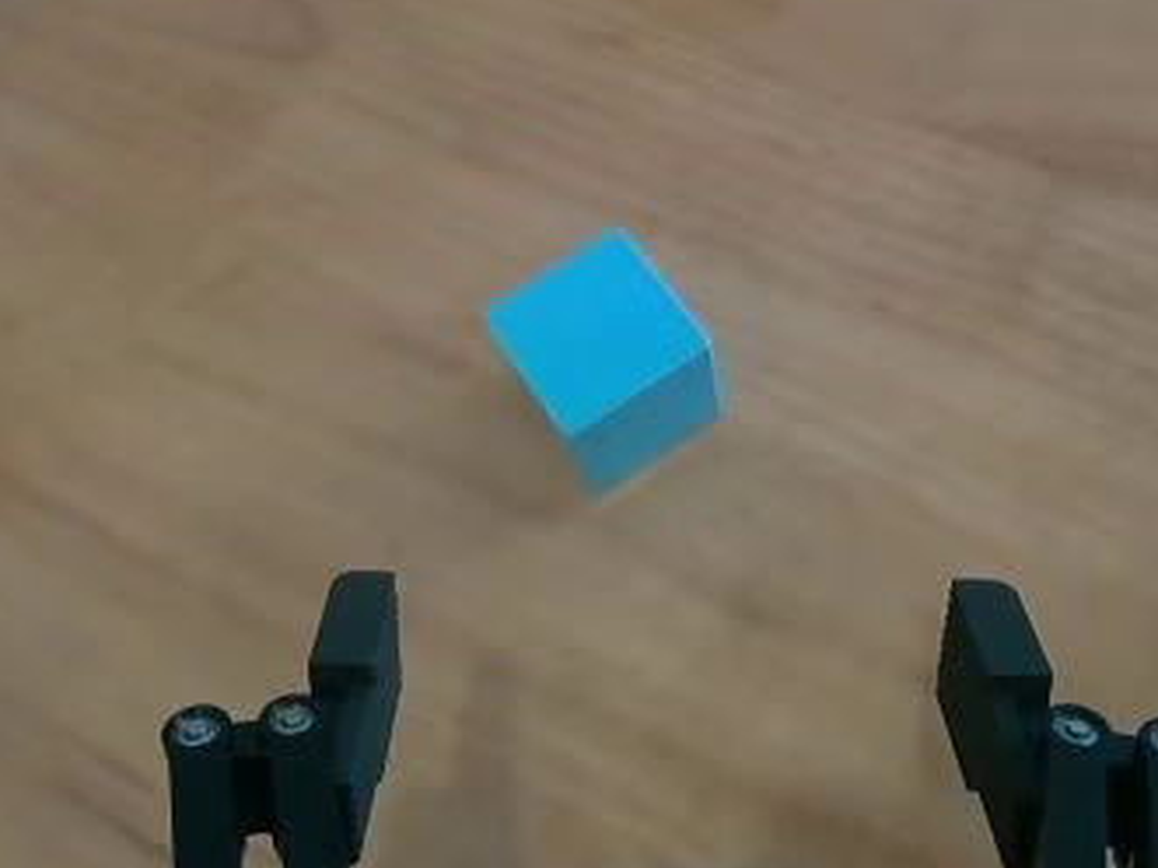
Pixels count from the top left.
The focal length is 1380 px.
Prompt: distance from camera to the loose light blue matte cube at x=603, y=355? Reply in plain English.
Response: I'd say 24.0 cm.

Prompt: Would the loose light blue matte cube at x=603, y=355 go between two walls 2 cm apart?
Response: No

